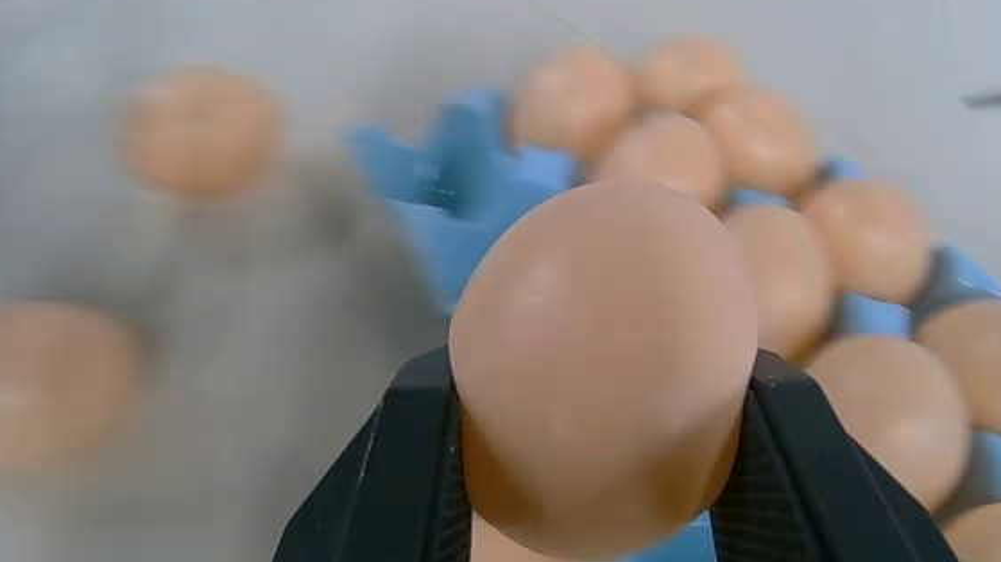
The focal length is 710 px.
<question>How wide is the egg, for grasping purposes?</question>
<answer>approximately 0.033 meters</answer>
